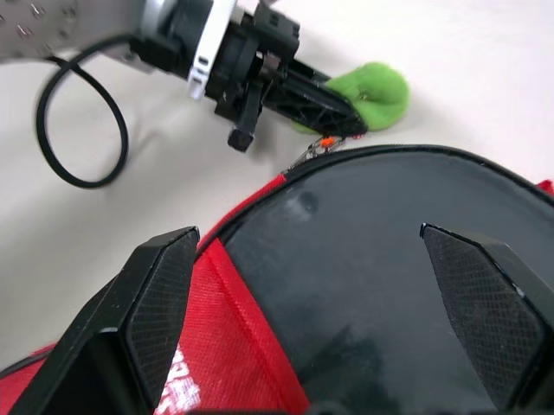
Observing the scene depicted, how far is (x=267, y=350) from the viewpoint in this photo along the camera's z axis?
0.472ft

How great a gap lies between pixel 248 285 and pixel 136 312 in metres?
0.106

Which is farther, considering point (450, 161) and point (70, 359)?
point (450, 161)

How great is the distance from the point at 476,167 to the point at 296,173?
0.370 ft

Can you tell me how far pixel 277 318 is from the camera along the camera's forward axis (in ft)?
0.520

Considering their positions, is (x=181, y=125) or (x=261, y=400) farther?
(x=181, y=125)

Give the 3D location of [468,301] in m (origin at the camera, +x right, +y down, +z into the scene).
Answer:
(0.047, 0.022, 0.081)

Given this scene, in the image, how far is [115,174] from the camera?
0.773ft

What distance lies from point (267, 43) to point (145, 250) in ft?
0.496

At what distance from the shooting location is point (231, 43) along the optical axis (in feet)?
0.608

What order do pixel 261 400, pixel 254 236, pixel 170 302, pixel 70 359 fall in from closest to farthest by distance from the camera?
pixel 70 359 → pixel 170 302 → pixel 261 400 → pixel 254 236

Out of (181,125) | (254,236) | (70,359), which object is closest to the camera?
(70,359)

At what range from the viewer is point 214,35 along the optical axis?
6.93 inches

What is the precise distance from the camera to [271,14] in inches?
7.63

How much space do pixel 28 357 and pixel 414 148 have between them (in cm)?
24.3

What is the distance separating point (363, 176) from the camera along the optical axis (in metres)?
0.204

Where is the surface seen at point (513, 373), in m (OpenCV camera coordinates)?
(0.047, 0.033, 0.066)

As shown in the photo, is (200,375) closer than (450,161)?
Yes

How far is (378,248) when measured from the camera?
179mm

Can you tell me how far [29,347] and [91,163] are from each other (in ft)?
0.419

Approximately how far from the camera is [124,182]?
0.235m

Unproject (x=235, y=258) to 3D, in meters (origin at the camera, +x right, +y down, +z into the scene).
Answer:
(-0.018, 0.026, 0.176)

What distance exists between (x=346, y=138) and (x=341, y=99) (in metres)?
0.028
